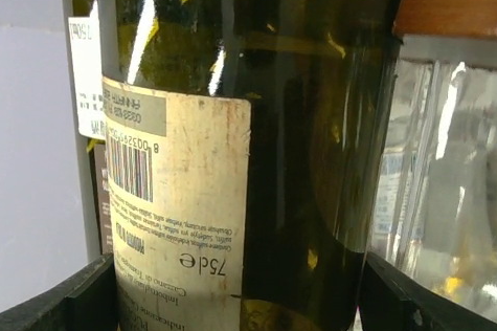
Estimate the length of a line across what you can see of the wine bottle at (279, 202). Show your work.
Physical size: about 6.3 cm
Endpoints: (112, 202), (371, 202)
Size in the image = 371 - 112 = 259 px
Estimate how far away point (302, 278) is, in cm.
10.4
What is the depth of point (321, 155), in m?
0.094
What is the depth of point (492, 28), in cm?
7.6
